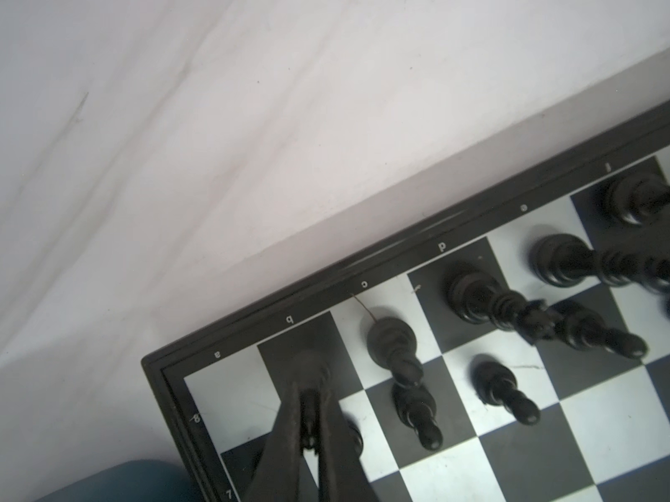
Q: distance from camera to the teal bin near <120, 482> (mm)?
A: 121 mm
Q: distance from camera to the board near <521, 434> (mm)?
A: 127 mm
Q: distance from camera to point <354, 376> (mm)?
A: 124 mm
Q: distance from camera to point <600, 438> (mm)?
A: 128 mm
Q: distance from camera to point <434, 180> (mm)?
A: 141 mm
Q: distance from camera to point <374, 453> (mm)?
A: 126 mm
